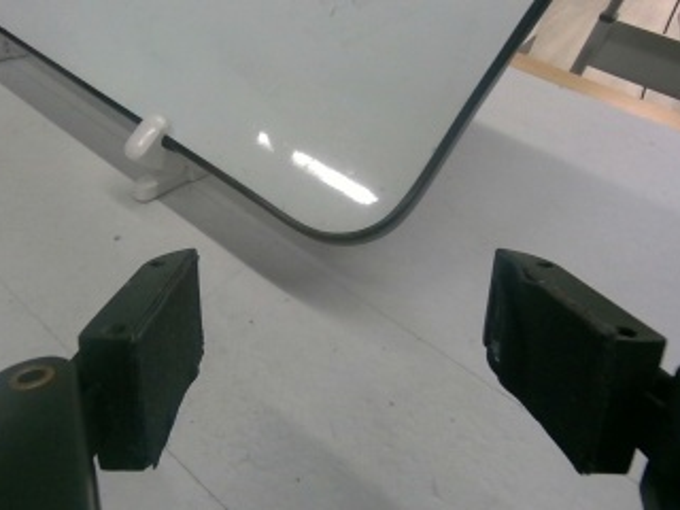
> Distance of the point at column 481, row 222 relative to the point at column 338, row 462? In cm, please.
14.8
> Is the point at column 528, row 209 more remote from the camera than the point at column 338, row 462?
yes
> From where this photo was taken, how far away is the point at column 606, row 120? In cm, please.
35.7
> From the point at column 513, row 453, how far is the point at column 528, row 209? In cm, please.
14.3
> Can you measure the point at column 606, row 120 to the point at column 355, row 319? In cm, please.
28.5
